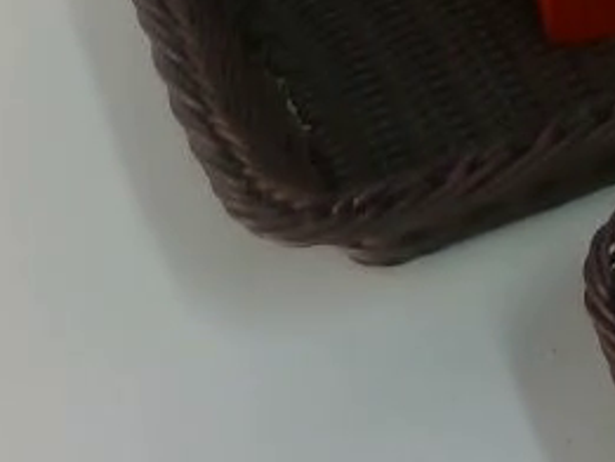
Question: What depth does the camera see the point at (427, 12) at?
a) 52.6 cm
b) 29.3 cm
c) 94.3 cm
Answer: a

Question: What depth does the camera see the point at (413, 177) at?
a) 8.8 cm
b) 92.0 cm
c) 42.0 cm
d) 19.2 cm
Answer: c

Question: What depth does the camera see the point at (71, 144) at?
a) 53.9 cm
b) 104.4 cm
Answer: a

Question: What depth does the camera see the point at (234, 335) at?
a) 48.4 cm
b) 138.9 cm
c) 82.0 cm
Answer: a

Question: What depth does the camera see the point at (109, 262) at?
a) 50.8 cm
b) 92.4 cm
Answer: a

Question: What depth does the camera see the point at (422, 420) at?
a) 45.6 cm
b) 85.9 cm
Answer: a

